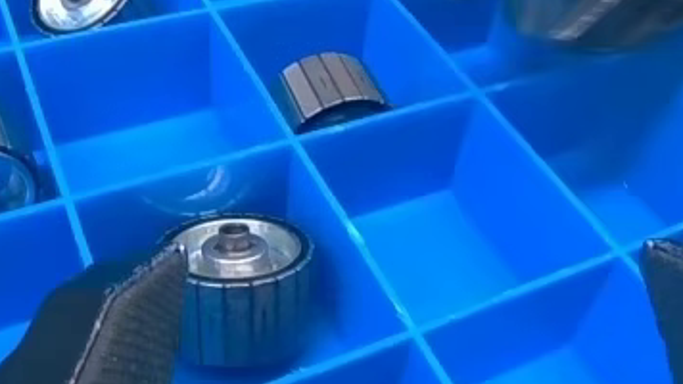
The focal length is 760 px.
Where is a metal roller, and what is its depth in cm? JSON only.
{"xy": [248, 262], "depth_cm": 17.7}
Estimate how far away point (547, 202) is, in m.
0.19
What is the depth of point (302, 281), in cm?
17.9
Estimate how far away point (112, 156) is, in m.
0.23
